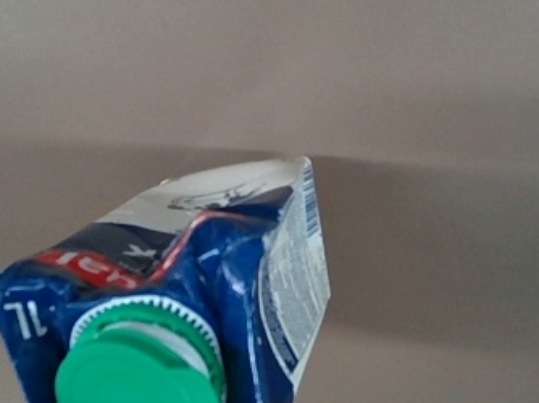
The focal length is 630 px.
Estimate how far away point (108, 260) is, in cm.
14.3
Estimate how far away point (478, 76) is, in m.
0.292
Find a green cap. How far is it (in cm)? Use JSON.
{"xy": [139, 381], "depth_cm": 11.6}
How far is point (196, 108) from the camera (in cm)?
31.5
